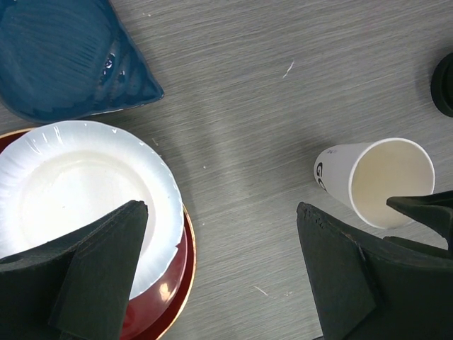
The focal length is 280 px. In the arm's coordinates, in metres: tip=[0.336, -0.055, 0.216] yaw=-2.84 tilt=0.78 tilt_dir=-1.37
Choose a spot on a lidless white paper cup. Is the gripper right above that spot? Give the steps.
Lidless white paper cup: pixel (397, 159)
Where the gripper would land: (205, 169)
Error right in the picture ≈ 0.193 m
Error up in the picture ≈ 0.017 m
Picture right, in the arm's axes = (cos(yaw), sin(yaw)) = (cos(-2.84), sin(-2.84)) = (-0.955, -0.297)
Picture up, in the arm's axes = (-sin(yaw), cos(yaw)) = (0.297, -0.955)
Move = error right * picture right + error up * picture up = 0.193 * (-0.955, -0.297) + 0.017 * (0.297, -0.955) = (-0.179, -0.074) m
Target = tip + move = (0.336, -0.055) + (-0.179, -0.074) = (0.157, -0.129) m
Distance to move = sqrt((-0.179)^2 + (-0.074)^2) = 0.194 m
Lined up (within 0.02 m)? 0.194 >= 0.02, so no
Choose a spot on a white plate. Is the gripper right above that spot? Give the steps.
White plate: pixel (68, 173)
Where the gripper would land: (205, 169)
Error right in the picture ≈ -0.157 m
Error up in the picture ≈ 0.000 m
Picture right, in the arm's axes = (cos(yaw), sin(yaw)) = (cos(-2.84), sin(-2.84)) = (-0.955, -0.297)
Picture up, in the arm's axes = (-sin(yaw), cos(yaw)) = (0.297, -0.955)
Move = error right * picture right + error up * picture up = -0.157 * (-0.955, -0.297) + 0.000 * (0.297, -0.955) = (0.150, 0.047) m
Target = tip + move = (0.336, -0.055) + (0.150, 0.047) = (0.486, -0.008) m
Distance to move = sqrt(0.150^2 + 0.047^2) = 0.157 m
Lined up (within 0.02 m)? 0.157 >= 0.02, so no
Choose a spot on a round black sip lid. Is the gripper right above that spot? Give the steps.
Round black sip lid: pixel (442, 77)
Where the gripper would land: (205, 169)
Error right in the picture ≈ 0.301 m
Error up in the picture ≈ 0.118 m
Picture right, in the arm's axes = (cos(yaw), sin(yaw)) = (cos(-2.84), sin(-2.84)) = (-0.955, -0.297)
Picture up, in the arm's axes = (-sin(yaw), cos(yaw)) = (0.297, -0.955)
Move = error right * picture right + error up * picture up = 0.301 * (-0.955, -0.297) + 0.118 * (0.297, -0.955) = (-0.252, -0.202) m
Target = tip + move = (0.336, -0.055) + (-0.252, -0.202) = (0.084, -0.257) m
Distance to move = sqrt((-0.252)^2 + (-0.202)^2) = 0.323 m
Lined up (within 0.02 m)? 0.323 >= 0.02, so no
